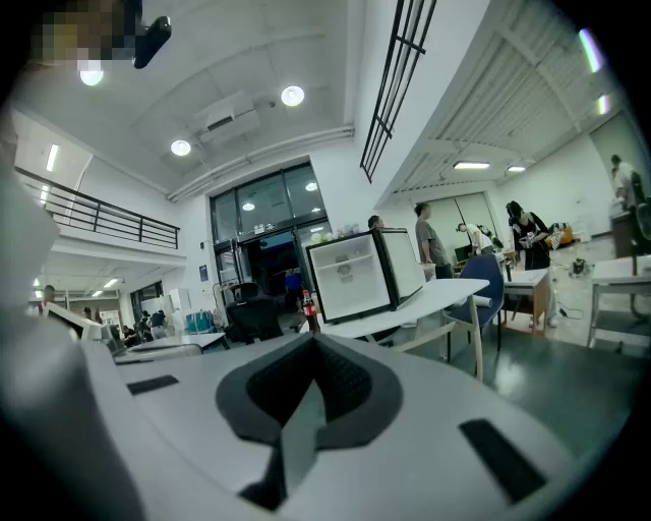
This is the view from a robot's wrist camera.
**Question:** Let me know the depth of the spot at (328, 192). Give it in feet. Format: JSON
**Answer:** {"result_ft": 12.8}

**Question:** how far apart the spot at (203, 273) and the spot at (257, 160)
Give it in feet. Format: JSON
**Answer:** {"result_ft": 12.2}

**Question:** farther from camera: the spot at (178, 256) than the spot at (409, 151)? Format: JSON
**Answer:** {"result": true}

